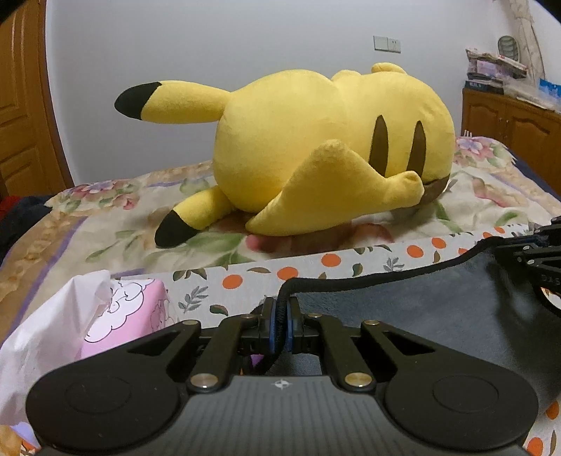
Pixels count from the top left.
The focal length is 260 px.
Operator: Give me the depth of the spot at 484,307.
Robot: 18.1 centimeters from the camera.
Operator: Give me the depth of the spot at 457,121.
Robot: 131.5 centimeters from the camera.
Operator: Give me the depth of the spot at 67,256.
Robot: 32.5 centimeters from the camera.
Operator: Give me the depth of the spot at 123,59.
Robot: 92.0 centimeters from the camera.
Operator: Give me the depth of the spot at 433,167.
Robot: 32.2 centimeters from the camera.
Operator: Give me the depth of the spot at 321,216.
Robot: 28.5 centimeters from the camera.
